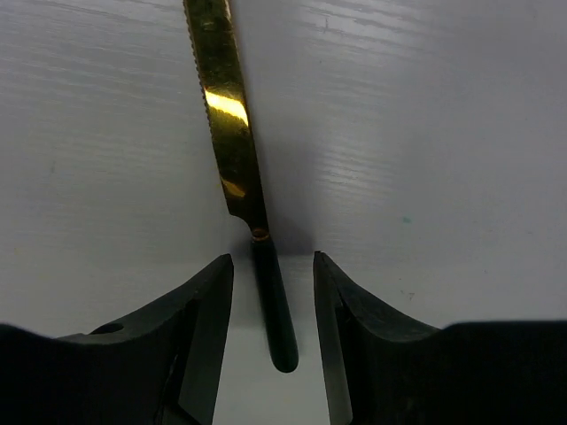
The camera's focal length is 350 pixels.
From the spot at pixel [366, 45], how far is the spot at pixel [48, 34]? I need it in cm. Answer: 10.2 cm
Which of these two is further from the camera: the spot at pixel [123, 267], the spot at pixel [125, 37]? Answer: the spot at pixel [123, 267]
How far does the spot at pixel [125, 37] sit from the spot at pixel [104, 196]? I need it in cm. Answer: 5.8 cm
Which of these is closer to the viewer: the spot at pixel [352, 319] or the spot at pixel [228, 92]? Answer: the spot at pixel [352, 319]
